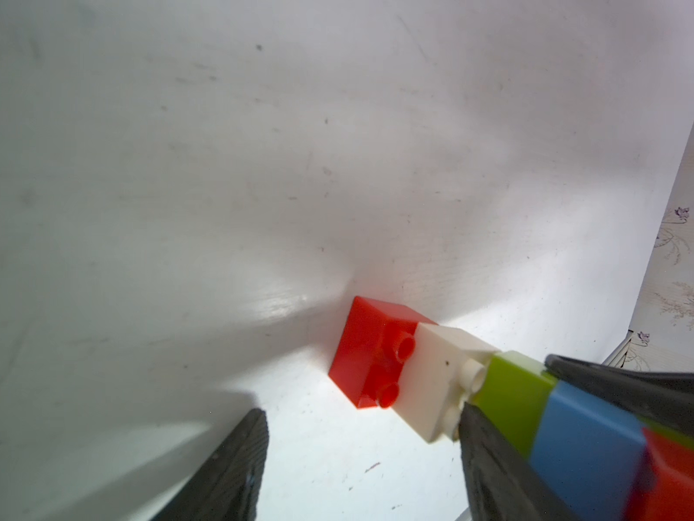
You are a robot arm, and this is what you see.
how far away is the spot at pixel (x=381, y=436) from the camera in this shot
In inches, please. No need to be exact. 5
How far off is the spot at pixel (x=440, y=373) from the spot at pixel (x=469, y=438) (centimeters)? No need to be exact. 2
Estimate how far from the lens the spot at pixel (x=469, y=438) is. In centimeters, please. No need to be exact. 8
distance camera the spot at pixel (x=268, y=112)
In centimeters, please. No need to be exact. 7
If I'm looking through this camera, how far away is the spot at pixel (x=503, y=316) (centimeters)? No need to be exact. 18
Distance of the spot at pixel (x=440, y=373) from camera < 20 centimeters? yes
